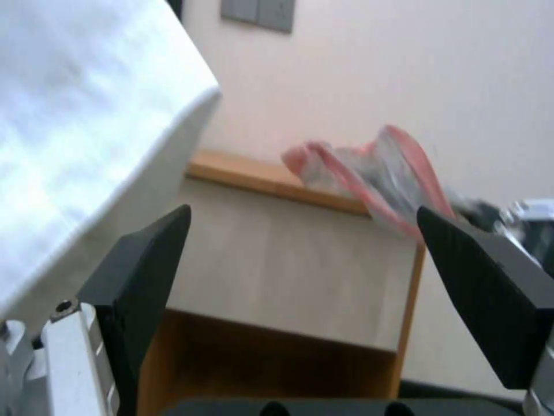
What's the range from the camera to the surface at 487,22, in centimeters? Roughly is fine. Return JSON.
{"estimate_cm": 68}
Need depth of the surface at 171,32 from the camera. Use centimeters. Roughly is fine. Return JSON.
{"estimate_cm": 13}
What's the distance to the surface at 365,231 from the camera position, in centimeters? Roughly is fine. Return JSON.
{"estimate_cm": 39}
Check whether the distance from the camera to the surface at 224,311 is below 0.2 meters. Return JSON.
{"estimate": false}
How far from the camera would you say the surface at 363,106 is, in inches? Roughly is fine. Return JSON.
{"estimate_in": 28}
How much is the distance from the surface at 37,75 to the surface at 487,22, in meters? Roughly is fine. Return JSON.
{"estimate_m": 0.89}
